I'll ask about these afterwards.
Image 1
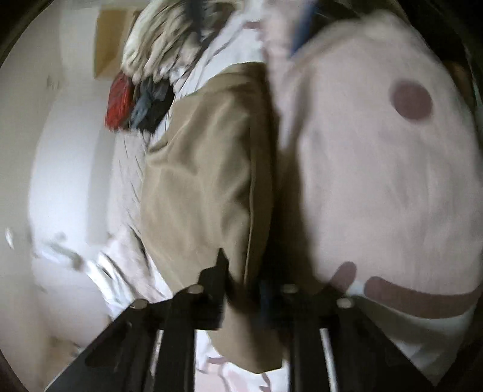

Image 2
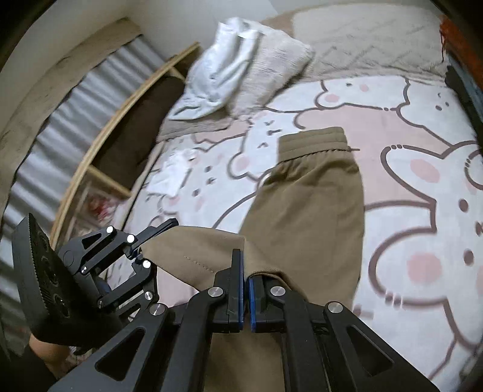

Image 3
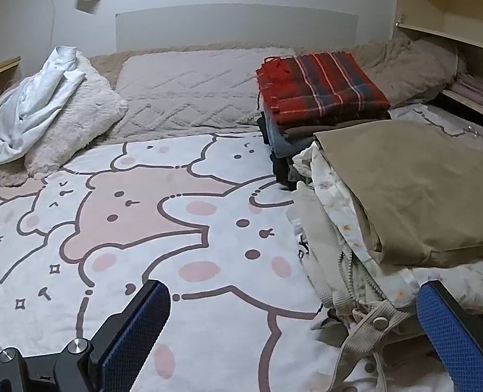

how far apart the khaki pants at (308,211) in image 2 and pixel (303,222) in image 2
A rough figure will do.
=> 16 millimetres
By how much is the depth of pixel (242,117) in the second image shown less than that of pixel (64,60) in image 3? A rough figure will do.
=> 177 millimetres
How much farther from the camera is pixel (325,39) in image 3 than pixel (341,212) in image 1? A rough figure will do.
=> 1118 millimetres
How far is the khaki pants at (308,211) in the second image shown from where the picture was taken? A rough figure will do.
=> 251 millimetres
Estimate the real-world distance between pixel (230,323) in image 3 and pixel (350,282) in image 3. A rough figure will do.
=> 172 millimetres
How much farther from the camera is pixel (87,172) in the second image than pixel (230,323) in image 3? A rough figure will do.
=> 156 millimetres
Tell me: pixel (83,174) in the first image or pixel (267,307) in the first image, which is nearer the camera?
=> pixel (267,307) in the first image
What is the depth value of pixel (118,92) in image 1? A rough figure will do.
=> 466 millimetres
